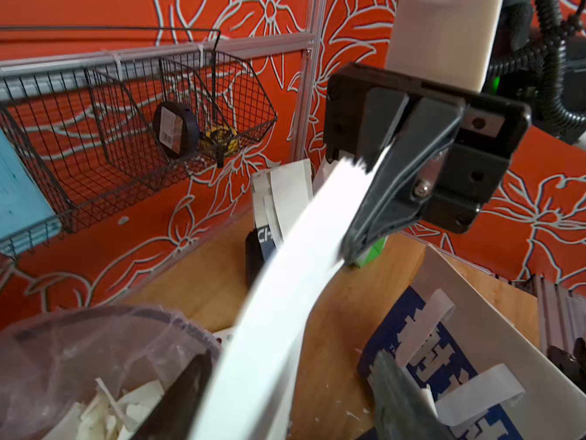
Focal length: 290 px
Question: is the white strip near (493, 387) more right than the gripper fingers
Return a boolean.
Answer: True

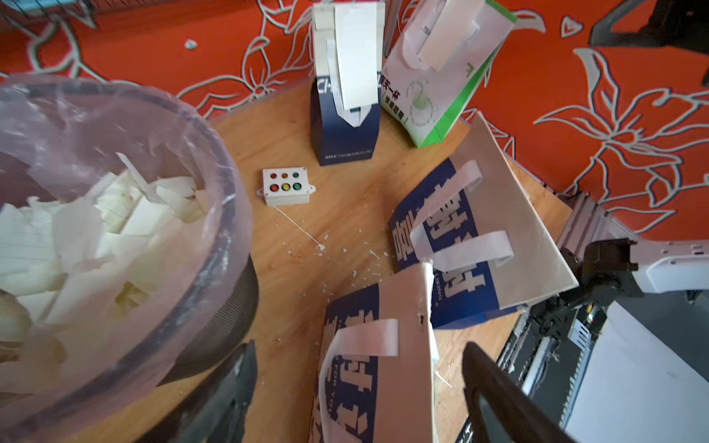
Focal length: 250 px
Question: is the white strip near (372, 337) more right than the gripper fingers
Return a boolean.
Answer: True

